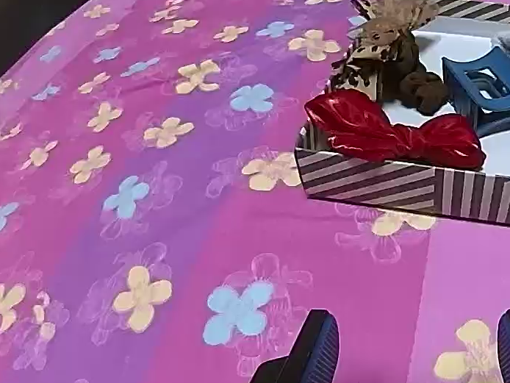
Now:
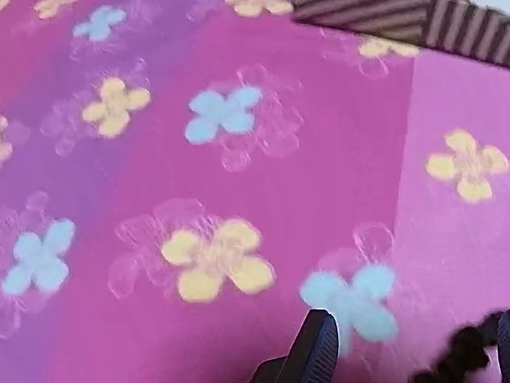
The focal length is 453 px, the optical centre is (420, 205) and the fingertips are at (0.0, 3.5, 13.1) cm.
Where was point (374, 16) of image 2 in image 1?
[383, 192]
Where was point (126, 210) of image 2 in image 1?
out of view
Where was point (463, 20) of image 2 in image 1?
[474, 191]
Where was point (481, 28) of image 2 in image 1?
[495, 196]
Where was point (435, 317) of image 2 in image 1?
out of view
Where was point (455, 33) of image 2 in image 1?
[470, 202]
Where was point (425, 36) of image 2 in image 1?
[439, 207]
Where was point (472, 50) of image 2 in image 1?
[490, 216]
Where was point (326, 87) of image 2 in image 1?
[336, 279]
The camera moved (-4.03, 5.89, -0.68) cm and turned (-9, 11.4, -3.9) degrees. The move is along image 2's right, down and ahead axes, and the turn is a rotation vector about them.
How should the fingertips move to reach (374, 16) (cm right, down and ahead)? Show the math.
Same point in image 1: (383, 192)
Lens distortion: too large to triangulate
Depth: about 24.0 cm
Right of the camera: about -2.6 cm
Down from the camera: about -10.7 cm
Offset = (right, down, depth) - fingertips = (-2.6, -10.7, 24.0) - (0.0, 3.5, 13.1) = (-2.6, -14.2, 10.9) cm
Between the fingers? no
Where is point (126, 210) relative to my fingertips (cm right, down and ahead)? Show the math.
Same point in image 1: out of view, so can't triangulate
Depth: about 16.3 cm
Right of the camera: about -12.4 cm
Down from the camera: about 0.2 cm
Offset = (right, down, depth) - fingertips = (-12.4, 0.2, 16.3) - (0.0, 3.5, 13.1) = (-12.4, -3.3, 3.2) cm
Between the fingers? no
